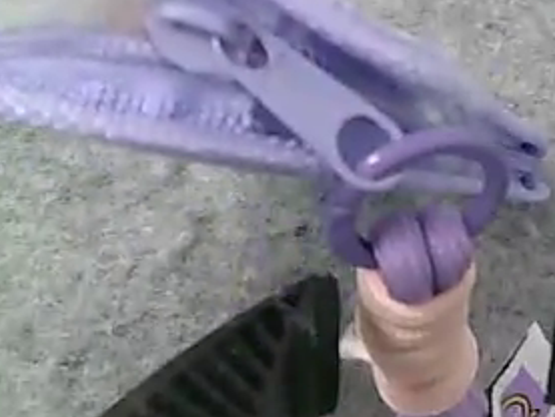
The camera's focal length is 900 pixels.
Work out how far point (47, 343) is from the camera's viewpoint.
28.1 centimeters
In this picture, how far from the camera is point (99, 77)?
12.3 centimeters
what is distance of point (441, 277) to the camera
12.3 centimeters
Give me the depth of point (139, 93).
12.1 centimeters
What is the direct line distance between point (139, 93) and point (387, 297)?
4.3 centimeters
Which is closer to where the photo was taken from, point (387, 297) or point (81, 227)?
point (387, 297)
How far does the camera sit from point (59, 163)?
32.2 centimeters
